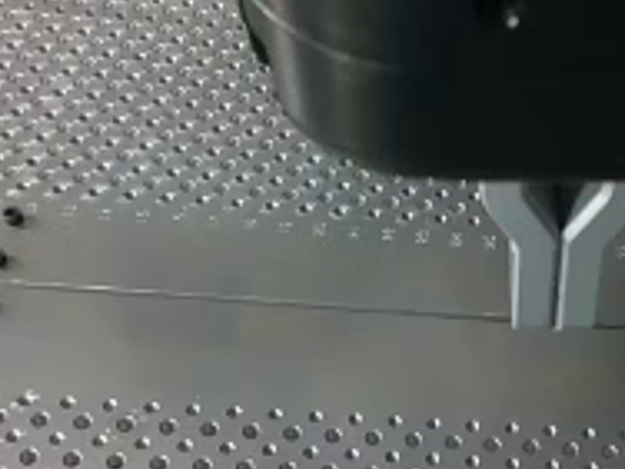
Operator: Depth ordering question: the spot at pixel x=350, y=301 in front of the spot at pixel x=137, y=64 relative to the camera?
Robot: yes
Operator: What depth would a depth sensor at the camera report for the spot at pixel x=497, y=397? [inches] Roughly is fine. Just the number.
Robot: 20
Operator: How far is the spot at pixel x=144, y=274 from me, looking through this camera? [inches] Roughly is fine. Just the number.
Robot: 23
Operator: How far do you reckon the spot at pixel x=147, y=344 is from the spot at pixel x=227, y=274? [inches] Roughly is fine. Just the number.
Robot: 2
